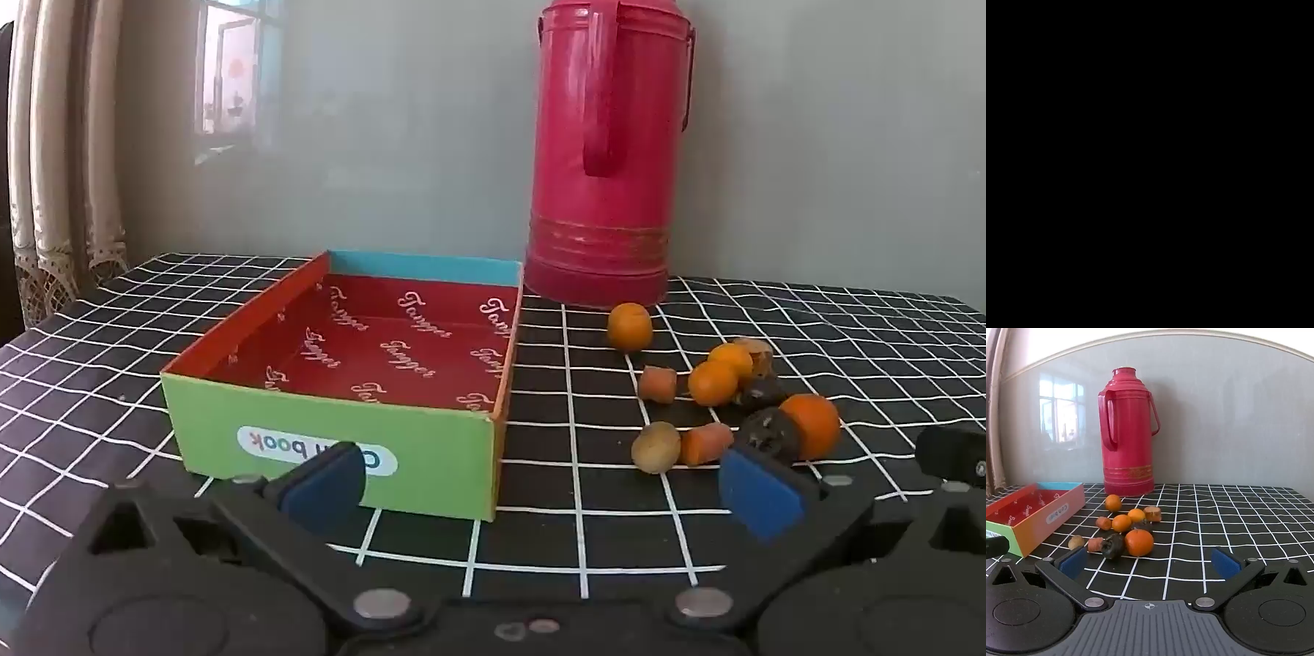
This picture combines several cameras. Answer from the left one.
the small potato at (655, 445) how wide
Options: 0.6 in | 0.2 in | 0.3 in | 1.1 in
1.1 in
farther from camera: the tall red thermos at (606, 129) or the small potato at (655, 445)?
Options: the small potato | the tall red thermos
the tall red thermos
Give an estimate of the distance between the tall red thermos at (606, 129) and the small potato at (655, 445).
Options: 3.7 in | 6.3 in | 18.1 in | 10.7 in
10.7 in
